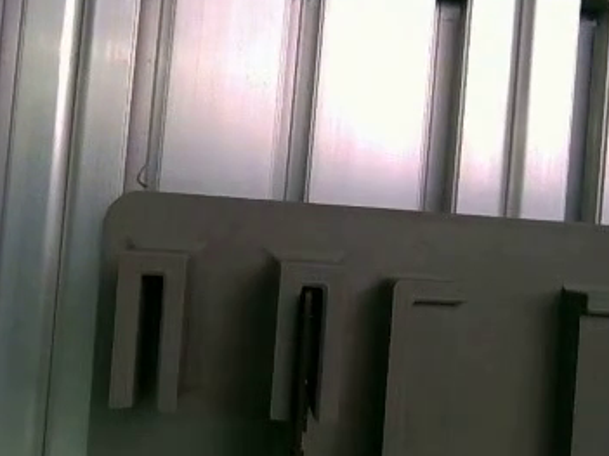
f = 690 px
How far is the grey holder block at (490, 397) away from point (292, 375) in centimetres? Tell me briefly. approx 5.4 centimeters
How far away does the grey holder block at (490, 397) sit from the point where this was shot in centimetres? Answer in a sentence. That's 18.3 centimeters.
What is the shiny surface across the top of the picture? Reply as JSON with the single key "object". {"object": "ridged silver metal panel"}
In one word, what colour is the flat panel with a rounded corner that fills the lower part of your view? Grey
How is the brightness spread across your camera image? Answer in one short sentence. The top is very bright and washed out, while the lower part is dim.
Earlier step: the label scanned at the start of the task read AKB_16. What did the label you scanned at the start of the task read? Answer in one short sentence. The label read AKB_16.
